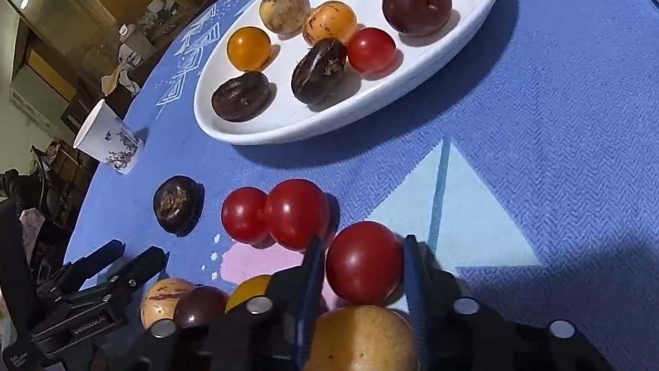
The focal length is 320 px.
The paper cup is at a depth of 29.4 cm.
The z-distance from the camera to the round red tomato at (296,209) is 13.7 cm.
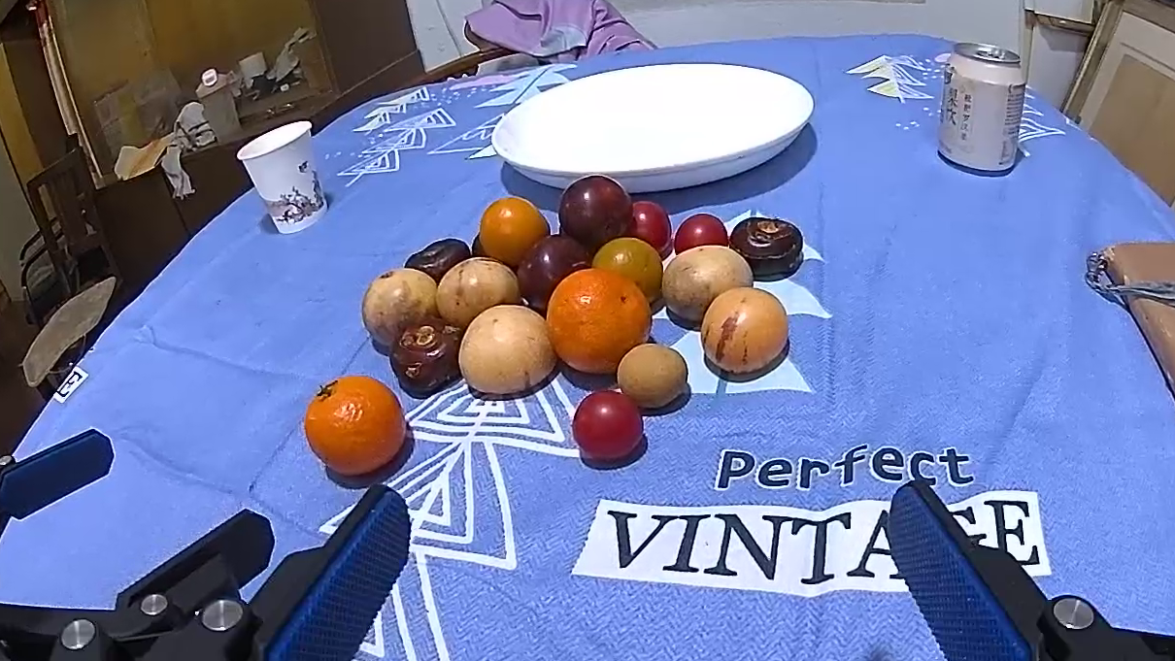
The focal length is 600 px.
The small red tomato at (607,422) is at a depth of 22.9 cm.
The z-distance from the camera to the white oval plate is 49.7 cm.
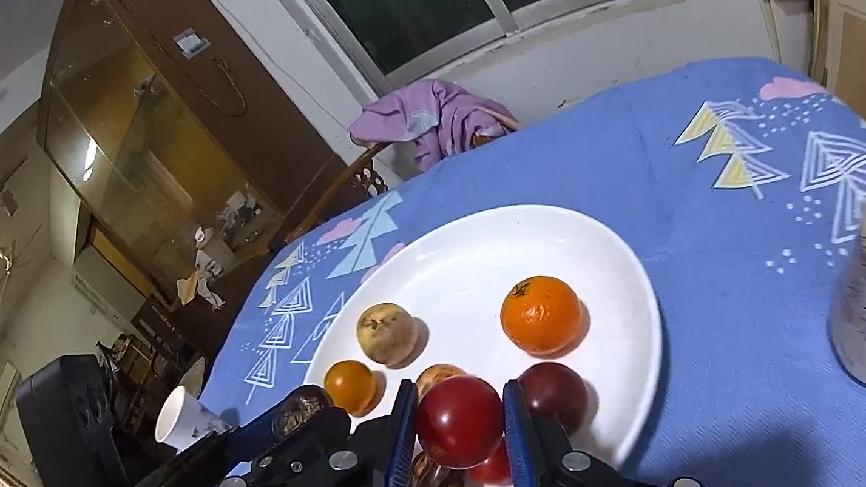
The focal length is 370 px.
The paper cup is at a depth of 29.6 cm.
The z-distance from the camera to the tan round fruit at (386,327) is 26.0 cm.
